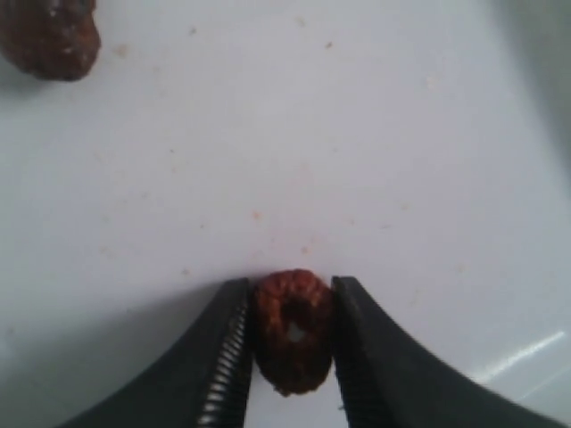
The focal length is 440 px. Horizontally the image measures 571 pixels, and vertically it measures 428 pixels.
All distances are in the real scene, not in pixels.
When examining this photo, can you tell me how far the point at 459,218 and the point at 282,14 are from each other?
7.4 centimetres

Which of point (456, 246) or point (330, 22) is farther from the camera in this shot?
point (456, 246)

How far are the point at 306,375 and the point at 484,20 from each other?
0.097 meters

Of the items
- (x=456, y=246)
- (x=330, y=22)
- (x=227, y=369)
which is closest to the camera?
(x=227, y=369)

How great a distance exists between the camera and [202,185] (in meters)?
0.112

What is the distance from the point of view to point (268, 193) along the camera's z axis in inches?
4.55

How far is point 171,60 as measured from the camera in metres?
0.103

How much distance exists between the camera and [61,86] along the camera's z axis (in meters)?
0.101

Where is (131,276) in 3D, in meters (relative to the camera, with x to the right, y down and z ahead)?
(-0.040, 0.022, 0.117)

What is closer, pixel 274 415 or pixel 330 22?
pixel 330 22

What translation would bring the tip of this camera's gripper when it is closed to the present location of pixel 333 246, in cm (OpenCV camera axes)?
(1.2, -1.7, 0.3)

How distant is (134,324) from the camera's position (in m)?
0.121

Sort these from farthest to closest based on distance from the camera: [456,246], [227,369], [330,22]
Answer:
1. [456,246]
2. [330,22]
3. [227,369]

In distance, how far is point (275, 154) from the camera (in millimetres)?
113

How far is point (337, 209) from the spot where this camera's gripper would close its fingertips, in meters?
0.030

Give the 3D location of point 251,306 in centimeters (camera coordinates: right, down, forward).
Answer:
(-0.8, 2.8, 11.0)

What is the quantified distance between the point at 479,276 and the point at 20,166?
0.421 ft

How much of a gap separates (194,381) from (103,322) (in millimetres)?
60

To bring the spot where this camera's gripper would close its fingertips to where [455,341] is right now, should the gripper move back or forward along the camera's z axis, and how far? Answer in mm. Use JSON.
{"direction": "forward", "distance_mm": 19}

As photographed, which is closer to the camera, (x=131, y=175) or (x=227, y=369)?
(x=227, y=369)

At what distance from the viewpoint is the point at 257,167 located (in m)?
0.113

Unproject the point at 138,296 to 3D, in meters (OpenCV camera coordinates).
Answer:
(-0.039, 0.028, 0.119)

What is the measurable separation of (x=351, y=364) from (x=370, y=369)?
1.9 centimetres

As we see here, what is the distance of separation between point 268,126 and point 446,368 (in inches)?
2.62

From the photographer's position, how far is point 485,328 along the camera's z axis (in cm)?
13.9

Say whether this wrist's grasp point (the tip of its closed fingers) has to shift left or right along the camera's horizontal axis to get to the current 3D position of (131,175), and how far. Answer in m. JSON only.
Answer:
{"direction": "left", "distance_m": 0.039}

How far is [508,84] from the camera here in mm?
117
